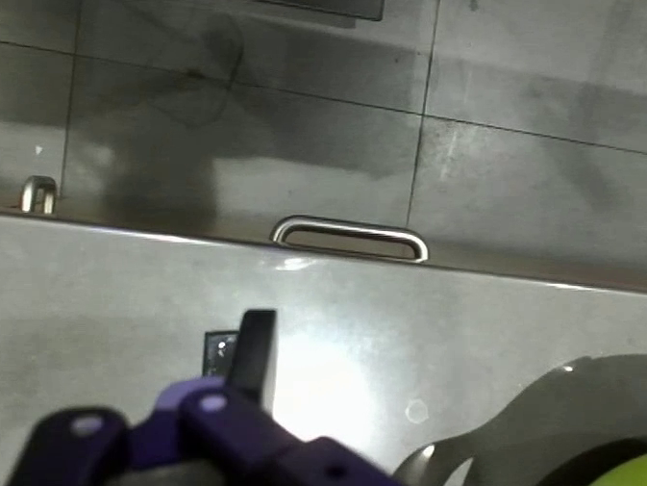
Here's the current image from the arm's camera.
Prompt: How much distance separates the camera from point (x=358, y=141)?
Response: Approximately 1.265 metres

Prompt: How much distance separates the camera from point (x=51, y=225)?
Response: Approximately 0.304 metres

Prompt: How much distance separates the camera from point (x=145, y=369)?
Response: Approximately 0.316 metres

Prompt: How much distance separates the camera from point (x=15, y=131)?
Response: Approximately 1.153 metres

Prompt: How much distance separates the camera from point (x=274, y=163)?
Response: Approximately 1.238 metres

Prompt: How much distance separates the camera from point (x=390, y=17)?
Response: Approximately 1.254 metres

